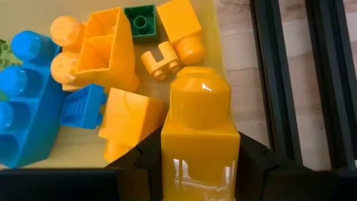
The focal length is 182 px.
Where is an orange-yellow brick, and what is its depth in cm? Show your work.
Pixel: (199, 126)
Opposite edges: (160, 133), (239, 133)
Apparent size = 239 - 160 = 79 px
Real size ≈ 3.2 cm
Distance = focal length * real size / apparent size = 182 * 3.2 / 79 = 7.4 cm
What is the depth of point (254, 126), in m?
0.184
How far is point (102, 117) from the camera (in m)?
0.131
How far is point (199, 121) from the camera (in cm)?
7.5
